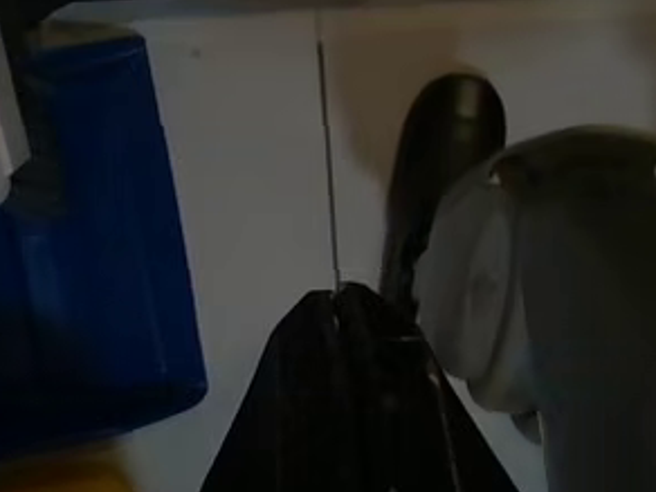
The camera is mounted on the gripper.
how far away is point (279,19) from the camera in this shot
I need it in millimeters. 630
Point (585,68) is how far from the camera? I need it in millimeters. 642
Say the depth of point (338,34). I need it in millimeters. 633
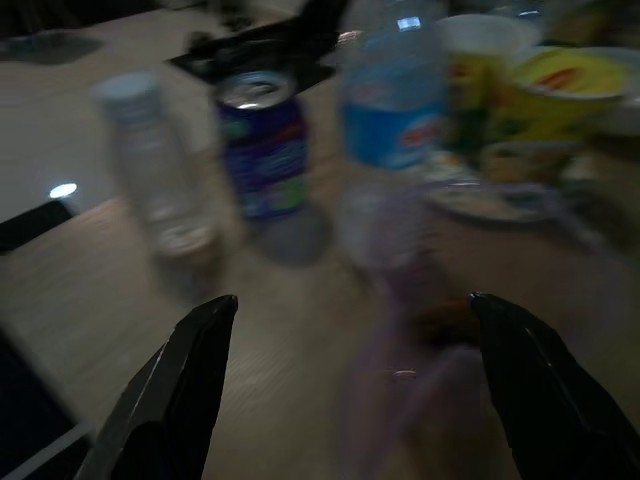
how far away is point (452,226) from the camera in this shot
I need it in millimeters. 359
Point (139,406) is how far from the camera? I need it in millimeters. 67
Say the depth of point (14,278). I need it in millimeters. 306
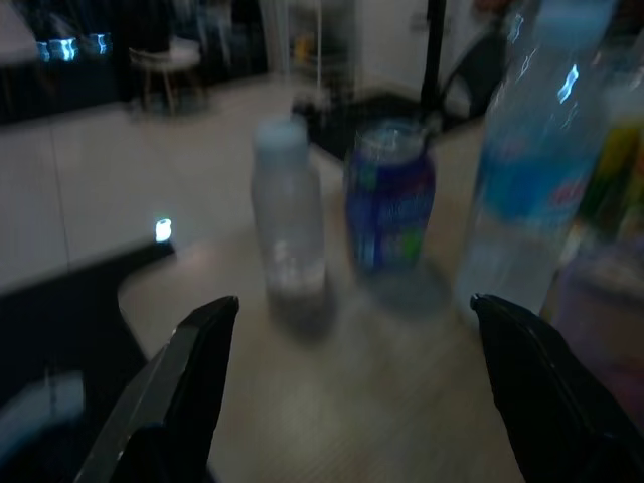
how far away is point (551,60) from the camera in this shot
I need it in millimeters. 213
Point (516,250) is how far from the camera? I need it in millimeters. 264
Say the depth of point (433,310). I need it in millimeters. 318
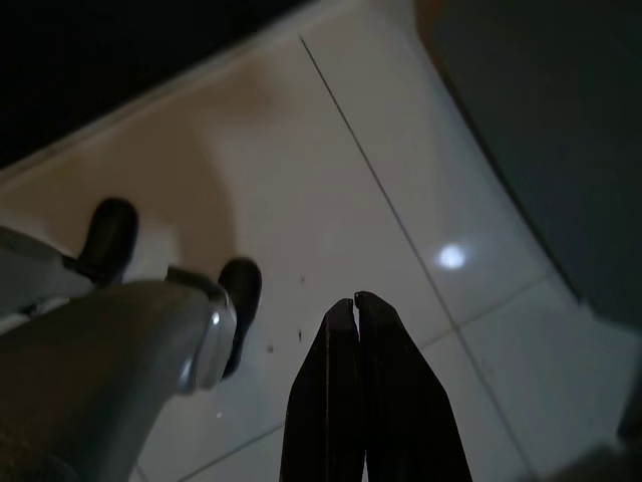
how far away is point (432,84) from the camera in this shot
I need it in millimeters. 676
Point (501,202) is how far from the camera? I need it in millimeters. 688
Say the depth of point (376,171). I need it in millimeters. 670
